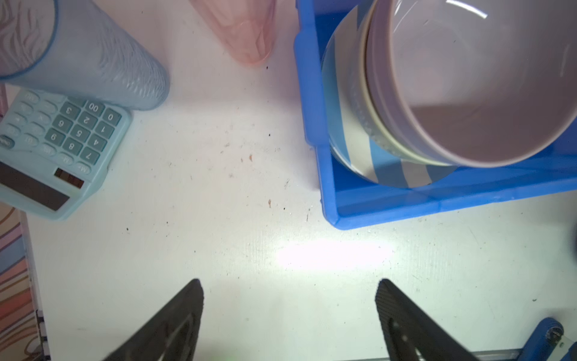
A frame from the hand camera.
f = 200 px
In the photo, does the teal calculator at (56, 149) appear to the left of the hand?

yes

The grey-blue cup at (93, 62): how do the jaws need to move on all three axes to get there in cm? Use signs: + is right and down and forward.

[-14.8, -9.2, 11.4]

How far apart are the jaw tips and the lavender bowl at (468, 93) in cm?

21.8

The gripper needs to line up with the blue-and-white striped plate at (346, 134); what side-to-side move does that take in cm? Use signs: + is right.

6.6

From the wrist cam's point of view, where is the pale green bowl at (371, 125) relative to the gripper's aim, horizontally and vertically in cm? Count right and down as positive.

[6.9, -4.9]

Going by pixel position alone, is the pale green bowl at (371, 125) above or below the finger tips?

above

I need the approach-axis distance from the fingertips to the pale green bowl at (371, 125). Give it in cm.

10.5

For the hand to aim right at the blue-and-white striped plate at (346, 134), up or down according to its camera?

up

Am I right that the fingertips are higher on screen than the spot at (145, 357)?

yes

